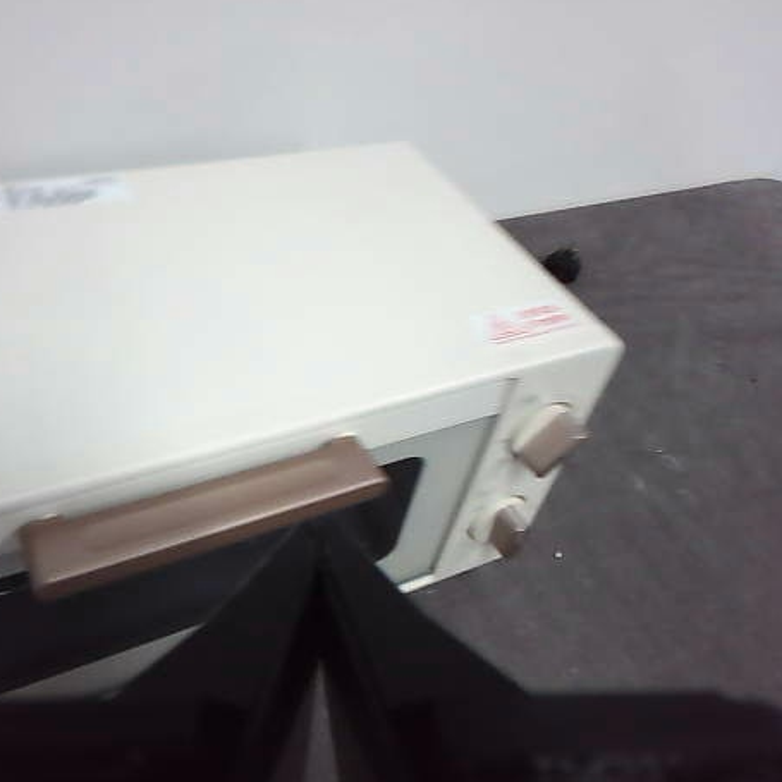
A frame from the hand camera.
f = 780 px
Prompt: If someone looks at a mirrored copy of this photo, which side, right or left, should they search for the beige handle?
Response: Right.

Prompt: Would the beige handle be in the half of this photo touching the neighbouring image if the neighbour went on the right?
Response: No.

